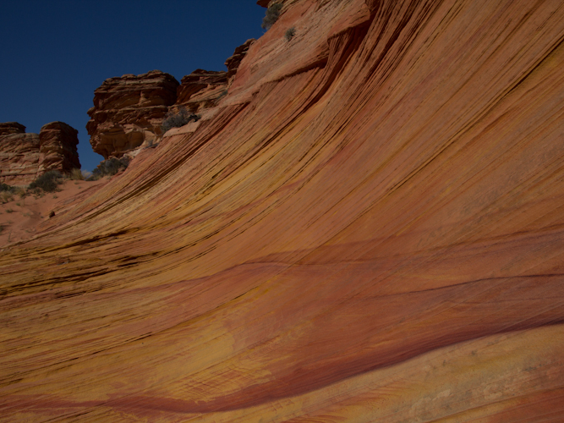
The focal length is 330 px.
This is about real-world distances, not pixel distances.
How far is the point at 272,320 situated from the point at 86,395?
1878 mm

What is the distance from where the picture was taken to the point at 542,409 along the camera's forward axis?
57.9 inches

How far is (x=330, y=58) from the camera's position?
184 inches

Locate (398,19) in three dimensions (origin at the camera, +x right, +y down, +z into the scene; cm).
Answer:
(126, -206, 356)

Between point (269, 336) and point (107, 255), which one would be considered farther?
point (107, 255)

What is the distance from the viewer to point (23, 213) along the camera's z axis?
12.1 meters

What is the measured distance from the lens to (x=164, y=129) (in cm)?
1131

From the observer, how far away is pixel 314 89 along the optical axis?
4.88 metres

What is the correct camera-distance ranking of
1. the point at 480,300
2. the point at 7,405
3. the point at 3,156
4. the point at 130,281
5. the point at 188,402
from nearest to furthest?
the point at 480,300
the point at 188,402
the point at 7,405
the point at 130,281
the point at 3,156

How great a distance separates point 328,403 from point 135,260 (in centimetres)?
352

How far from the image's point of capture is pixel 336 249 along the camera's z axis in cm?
300

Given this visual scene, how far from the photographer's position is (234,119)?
20.4 feet

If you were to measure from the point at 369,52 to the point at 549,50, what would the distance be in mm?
2015

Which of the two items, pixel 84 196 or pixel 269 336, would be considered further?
pixel 84 196

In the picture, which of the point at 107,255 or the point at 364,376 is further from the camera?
the point at 107,255

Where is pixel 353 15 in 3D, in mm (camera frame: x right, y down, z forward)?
(925, -2545, 4315)

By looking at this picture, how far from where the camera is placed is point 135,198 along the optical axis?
22.1ft

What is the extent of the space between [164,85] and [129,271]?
20143mm

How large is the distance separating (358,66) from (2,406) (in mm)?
5092

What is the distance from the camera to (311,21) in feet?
20.6

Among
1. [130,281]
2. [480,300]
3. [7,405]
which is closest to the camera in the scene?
[480,300]

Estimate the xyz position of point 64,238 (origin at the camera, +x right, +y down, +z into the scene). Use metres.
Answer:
(-3.76, 0.48, 5.84)

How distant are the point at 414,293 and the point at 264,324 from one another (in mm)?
1360
